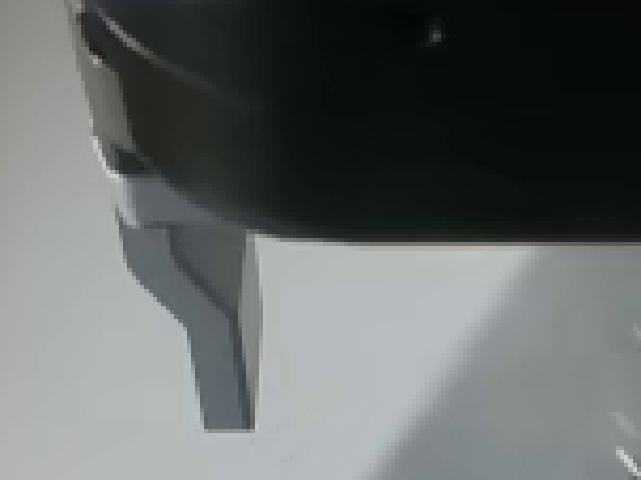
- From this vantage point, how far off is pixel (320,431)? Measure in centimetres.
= 115.1
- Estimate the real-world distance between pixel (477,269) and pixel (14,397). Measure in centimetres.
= 48.2
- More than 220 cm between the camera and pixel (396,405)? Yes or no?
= no
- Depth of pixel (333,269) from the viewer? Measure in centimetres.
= 124.6
